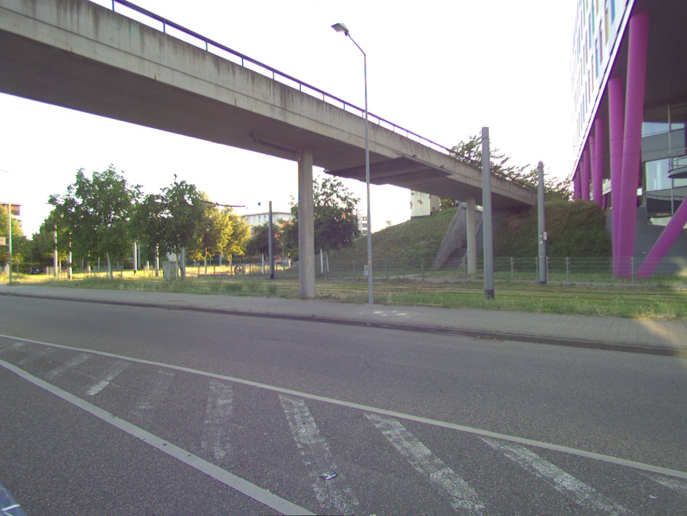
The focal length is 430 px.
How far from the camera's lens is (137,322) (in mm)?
11226

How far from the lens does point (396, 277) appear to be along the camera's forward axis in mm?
31391

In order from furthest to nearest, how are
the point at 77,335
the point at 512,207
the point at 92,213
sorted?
the point at 512,207 > the point at 92,213 > the point at 77,335

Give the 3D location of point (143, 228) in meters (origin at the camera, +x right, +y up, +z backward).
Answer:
(-10.53, 1.51, -21.93)

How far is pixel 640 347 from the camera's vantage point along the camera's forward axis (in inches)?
305

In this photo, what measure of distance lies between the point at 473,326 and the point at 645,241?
28.0m

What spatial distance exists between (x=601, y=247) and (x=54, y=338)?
1313 inches

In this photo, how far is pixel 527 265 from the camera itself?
32.8 m

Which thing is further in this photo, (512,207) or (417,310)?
(512,207)

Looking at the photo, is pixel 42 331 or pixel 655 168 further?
pixel 655 168

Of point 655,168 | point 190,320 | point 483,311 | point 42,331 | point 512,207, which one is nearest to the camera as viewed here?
point 42,331

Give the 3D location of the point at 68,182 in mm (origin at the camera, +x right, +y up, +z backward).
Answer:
(-17172, 4585, -25692)

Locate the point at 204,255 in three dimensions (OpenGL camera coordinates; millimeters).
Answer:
(-17741, 305, -53664)

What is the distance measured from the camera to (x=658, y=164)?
32172mm

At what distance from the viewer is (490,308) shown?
41.3 feet

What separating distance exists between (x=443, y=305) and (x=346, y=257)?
103 feet

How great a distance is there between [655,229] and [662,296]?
691 inches

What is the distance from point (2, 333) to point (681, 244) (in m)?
36.4

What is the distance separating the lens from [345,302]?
14816 millimetres

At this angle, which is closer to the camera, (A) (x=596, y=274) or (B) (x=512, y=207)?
(A) (x=596, y=274)

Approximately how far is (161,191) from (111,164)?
22.3ft

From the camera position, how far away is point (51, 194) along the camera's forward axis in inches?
996

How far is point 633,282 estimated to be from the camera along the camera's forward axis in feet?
74.2
